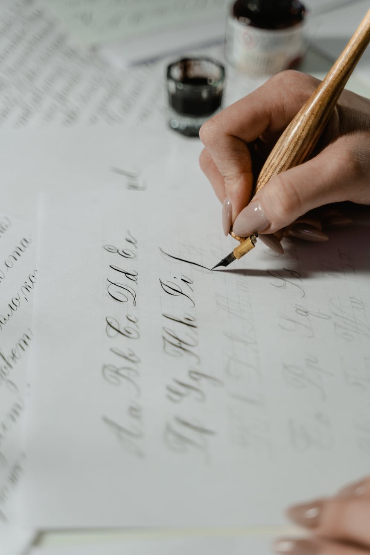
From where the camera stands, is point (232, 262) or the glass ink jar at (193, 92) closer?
Point (232, 262).
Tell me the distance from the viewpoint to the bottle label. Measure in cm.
47.3 cm.
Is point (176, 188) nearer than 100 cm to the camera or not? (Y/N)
Y.
